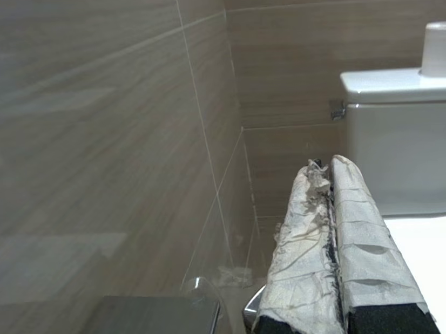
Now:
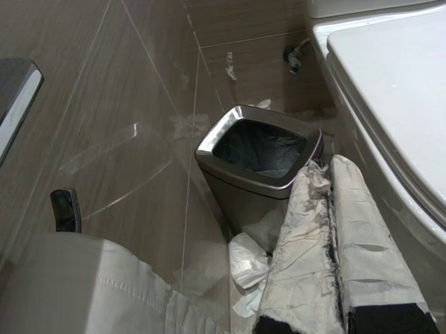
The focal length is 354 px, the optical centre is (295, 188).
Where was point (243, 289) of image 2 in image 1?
out of view
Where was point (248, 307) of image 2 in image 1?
out of view
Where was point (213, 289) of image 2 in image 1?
out of view
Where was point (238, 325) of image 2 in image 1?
out of view
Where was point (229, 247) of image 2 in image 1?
out of view
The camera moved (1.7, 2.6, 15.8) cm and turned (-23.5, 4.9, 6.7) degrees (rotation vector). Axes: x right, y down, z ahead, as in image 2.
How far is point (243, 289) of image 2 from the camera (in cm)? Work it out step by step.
In image 1: out of view, so can't triangulate
Estimated depth ≈ 86.5 cm
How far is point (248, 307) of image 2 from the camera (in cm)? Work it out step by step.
In image 1: out of view, so can't triangulate
Estimated depth ≈ 84.8 cm
